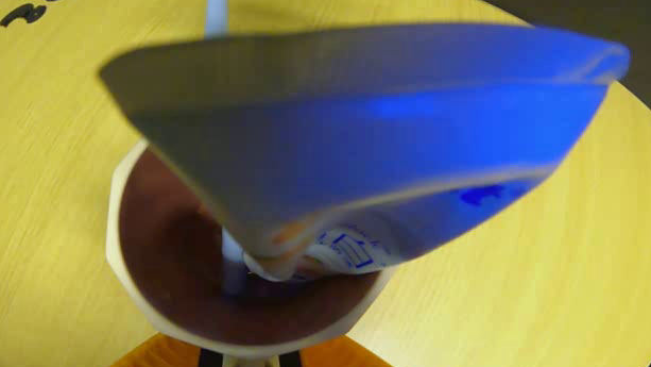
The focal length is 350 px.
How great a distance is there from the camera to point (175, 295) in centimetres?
7.9

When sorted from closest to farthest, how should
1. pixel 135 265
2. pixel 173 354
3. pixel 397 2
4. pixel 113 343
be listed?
1. pixel 135 265
2. pixel 173 354
3. pixel 113 343
4. pixel 397 2

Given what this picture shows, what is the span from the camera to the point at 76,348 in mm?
163

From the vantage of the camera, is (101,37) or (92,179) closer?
(92,179)

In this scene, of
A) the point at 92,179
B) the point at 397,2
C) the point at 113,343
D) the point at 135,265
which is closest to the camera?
the point at 135,265

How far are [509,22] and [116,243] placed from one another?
381 millimetres

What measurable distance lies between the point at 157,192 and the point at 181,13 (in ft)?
0.795

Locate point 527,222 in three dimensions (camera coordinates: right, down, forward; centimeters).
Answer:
(15.8, 3.6, 22.9)

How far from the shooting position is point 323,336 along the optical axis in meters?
0.082

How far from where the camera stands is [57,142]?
19.7cm

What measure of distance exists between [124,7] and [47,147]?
16.5 cm

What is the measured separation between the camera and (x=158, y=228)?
0.083 metres

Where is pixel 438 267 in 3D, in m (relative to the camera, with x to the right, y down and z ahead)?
(0.077, 0.062, 0.213)

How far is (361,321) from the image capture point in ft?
0.650

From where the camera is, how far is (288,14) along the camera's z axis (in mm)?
251

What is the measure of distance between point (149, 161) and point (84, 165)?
171mm

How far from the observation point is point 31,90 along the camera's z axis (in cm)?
20.3

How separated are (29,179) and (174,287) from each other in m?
0.213

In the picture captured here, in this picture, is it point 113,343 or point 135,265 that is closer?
point 135,265

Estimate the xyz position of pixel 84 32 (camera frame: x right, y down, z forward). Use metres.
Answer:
(-0.213, -0.157, 0.225)

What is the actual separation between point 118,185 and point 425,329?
0.677ft

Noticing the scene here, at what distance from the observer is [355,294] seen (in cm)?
8.9

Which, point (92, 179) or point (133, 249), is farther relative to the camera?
point (92, 179)
